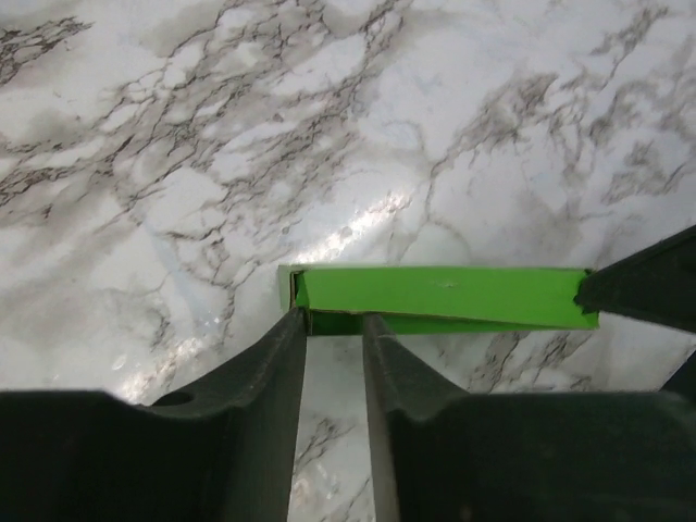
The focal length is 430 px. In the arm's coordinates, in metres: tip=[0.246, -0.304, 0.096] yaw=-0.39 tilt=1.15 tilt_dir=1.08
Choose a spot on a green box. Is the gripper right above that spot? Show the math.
Green box: pixel (421, 299)
Where the gripper would land: (332, 319)
Offset right in the image ≈ 0.031 m
Offset up in the image ≈ 0.008 m
Image right, in the arm's axes = (cos(yaw), sin(yaw)) = (cos(-0.39), sin(-0.39)) = (0.925, -0.380)
Image up, in the arm's axes = (-sin(yaw), cos(yaw)) = (0.380, 0.925)
Move = offset right × image right + offset up × image up = 0.031 × (0.925, -0.380) + 0.008 × (0.380, 0.925) = (0.032, -0.004) m
New position = tip + move = (0.246, -0.304) + (0.032, -0.004) = (0.278, -0.308) m
Distance to move = √(0.032² + (-0.004)²) = 0.032 m
Lined up (within 0.02 m)? 0.032 ≥ 0.02, so no
